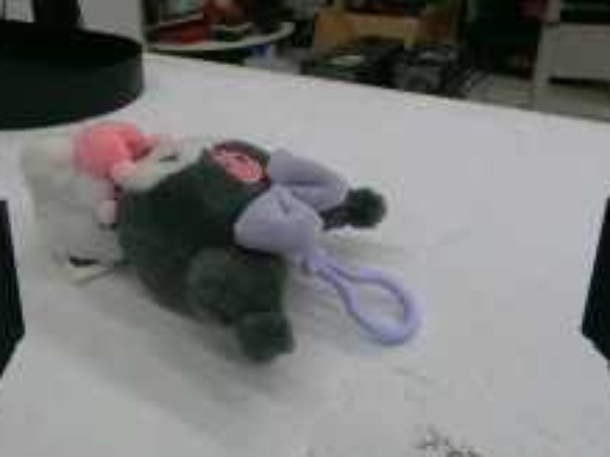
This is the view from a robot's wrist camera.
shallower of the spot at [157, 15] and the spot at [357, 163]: The spot at [357, 163].
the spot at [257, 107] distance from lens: 413 mm.
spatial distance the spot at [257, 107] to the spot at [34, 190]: 221 mm.
